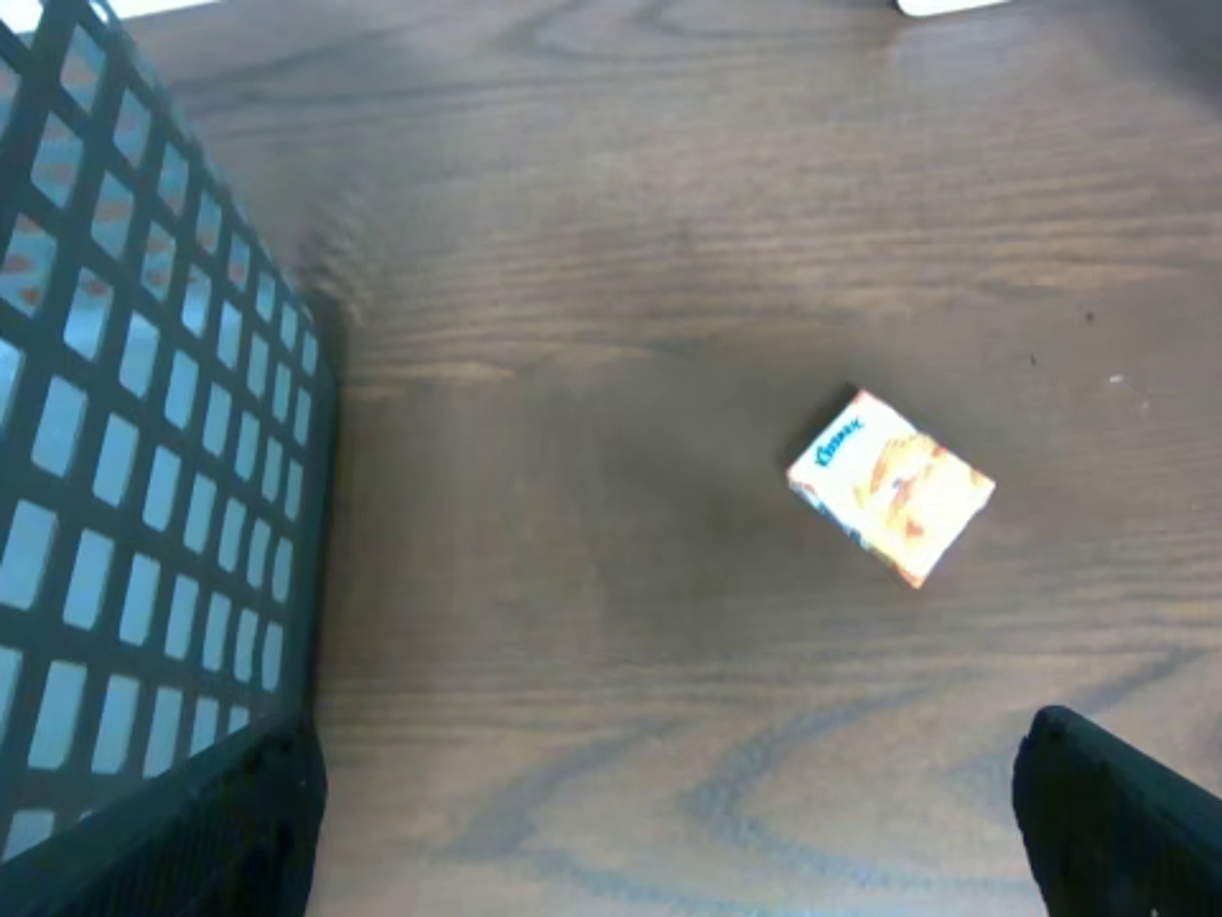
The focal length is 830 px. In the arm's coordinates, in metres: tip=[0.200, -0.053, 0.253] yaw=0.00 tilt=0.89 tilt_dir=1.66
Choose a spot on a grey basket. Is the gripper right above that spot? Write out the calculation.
Grey basket: pixel (92, 378)
Where the gripper would land: (731, 813)
Error right in the picture ~ -0.176 m
Error up in the picture ~ 0.109 m
Picture right, in the arm's axes = (cos(yaw), sin(yaw)) = (cos(0.00), sin(0.00)) = (1.000, 0.000)
Picture up, in the arm's axes = (-sin(yaw), cos(yaw)) = (0.000, 1.000)
Move = error right * picture right + error up * picture up = -0.176 * (1.000, 0.000) + 0.109 * (0.000, 1.000) = (-0.176, 0.109) m
New position = tip + move = (0.200, -0.053) + (-0.176, 0.109) = (0.024, 0.056) m
Distance to move = sqrt((-0.176)**2 + 0.109**2) = 0.207 m
Lined up (within 0.02 m)? 0.207 >= 0.02, so no
